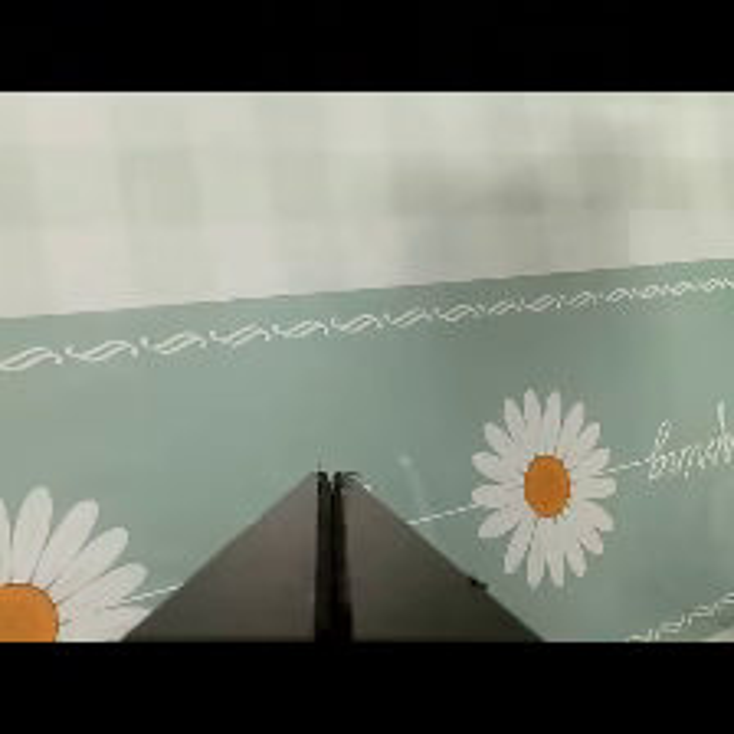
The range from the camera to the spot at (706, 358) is 58.3 centimetres.
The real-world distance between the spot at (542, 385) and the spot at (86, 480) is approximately 28.4 centimetres.
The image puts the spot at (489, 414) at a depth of 47.3 centimetres.
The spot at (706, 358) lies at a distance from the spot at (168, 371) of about 40.9 centimetres.
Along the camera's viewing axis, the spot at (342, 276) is 43.2 centimetres out.
